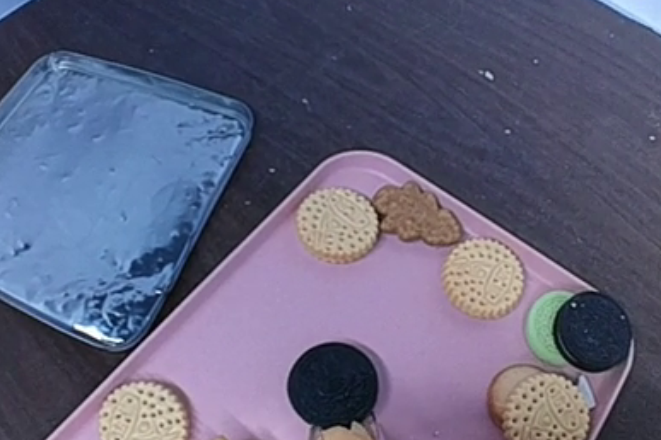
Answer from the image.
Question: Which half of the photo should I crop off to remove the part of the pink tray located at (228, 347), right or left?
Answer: Left.

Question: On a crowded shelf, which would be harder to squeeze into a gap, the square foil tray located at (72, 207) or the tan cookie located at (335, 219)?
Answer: The square foil tray.

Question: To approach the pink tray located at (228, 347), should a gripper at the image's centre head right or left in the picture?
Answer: Left.

